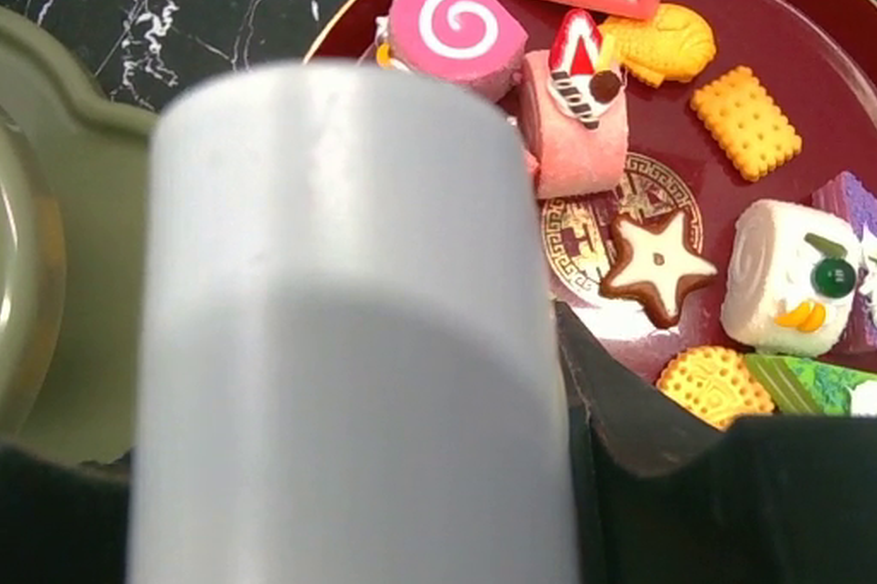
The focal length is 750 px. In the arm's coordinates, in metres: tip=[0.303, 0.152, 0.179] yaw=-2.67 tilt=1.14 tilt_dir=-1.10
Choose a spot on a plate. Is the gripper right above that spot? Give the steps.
Plate: pixel (800, 24)
Going straight down, the gripper lands at: (462, 316)
Offset right in the picture: about 0.153 m
Offset up in the picture: about 0.162 m
Picture right, in the arm's axes = (cos(yaw), sin(yaw)) = (cos(-2.67), sin(-2.67)) = (-0.891, -0.454)
Picture up, in the arm's axes = (-sin(yaw), cos(yaw)) = (0.454, -0.891)
Move = offset right * picture right + offset up * picture up = 0.153 * (-0.891, -0.454) + 0.162 * (0.454, -0.891) = (-0.063, -0.214) m
New position = tip + move = (0.303, 0.152) + (-0.063, -0.214) = (0.240, -0.062) m
Length of the move = sqrt((-0.063)^2 + (-0.214)^2) = 0.223 m
Lined up (within 0.02 m)? 0.223 >= 0.02, so no
